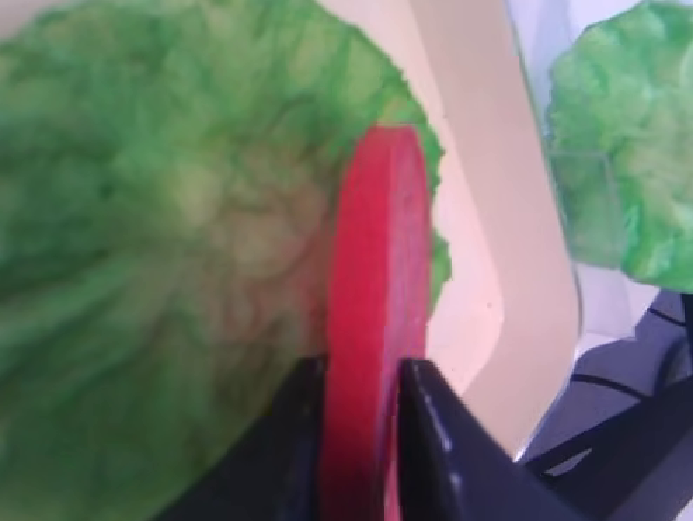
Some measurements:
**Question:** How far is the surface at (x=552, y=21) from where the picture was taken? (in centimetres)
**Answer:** 23.7 centimetres

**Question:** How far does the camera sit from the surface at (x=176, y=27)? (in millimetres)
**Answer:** 117 millimetres

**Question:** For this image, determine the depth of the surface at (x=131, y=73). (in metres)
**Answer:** 0.113 metres

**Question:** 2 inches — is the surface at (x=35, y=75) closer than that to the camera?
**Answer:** No

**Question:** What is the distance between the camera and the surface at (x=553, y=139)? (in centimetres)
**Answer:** 23.3 centimetres

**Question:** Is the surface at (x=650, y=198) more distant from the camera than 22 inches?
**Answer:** No

